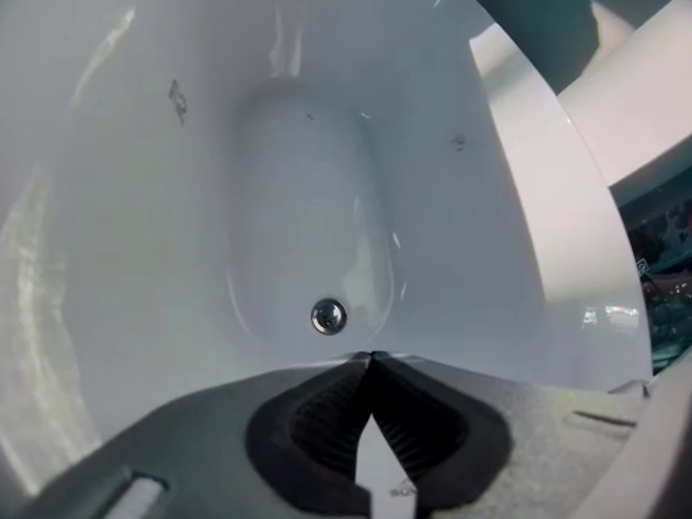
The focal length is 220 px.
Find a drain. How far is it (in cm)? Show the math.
Position in the image: (327, 316)
Endpoints: (310, 316), (347, 316)
Size in the image = 347 - 310 = 37 px
Actual size ≈ 7.0 cm
Distance = focal length · actual size / size in the image = 220 · 7.0 / 37 = 41.6 cm
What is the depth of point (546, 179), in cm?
28.9
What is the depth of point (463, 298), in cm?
37.4
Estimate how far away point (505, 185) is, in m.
0.343
